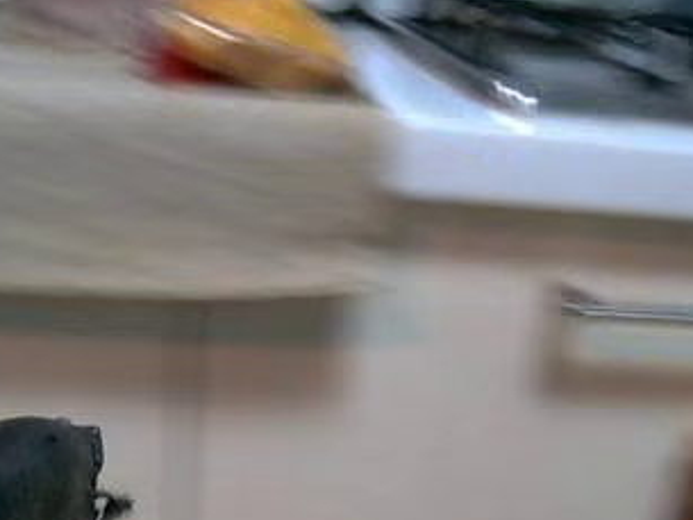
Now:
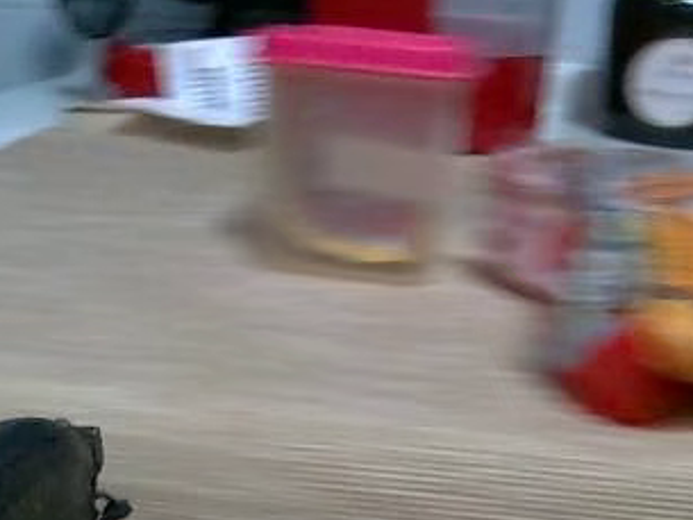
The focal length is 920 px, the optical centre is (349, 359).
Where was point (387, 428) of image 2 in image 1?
[53, 84]
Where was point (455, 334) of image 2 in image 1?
[103, 66]
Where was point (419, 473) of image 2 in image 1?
[65, 98]
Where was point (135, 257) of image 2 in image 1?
out of view
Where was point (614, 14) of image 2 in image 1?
out of view
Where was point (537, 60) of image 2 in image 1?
out of view
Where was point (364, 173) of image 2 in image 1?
out of view
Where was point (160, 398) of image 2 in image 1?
out of view
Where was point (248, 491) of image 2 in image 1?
out of view
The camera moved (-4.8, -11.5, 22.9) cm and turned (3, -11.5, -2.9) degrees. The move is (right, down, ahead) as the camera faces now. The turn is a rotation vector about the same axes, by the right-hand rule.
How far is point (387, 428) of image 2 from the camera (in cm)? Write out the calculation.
Match in image 1: (53, 84)
Lens distortion: small
Corrected for the turn = (53, 84) rotated by (-3, 11.5, 2.9) degrees = (262, 137)
Disparity in y = 137 − 428 = -291 px
Pixels from centre = 137 − 359 = -222 px
Depth = (focal length × move down − pixels from centre × move ahead) / disparity = (920 × (-11.5) − (-222) × 22.9) / (-291) = (-10580 − (-5083.8)) / (-291) = -5496.2 / (-291) = 18.9 cm
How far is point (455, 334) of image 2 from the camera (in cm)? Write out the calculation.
Match in image 1: (103, 66)
Lens distortion: small
Corrected for the turn = (103, 66) rotated by (-3, 11.5, 2.9) degrees = (308, 119)
Disparity in y = 119 − 334 = -215 px
Pixels from centre = 119 − 359 = -240 px
Depth = (focal length × move down − pixels from centre × move ahead) / disparity = (920 × (-11.5) − (-240) × 22.9) / (-215) = (-10580 − (-5496)) / (-215) = -5084 / (-215) = 23.6 cm
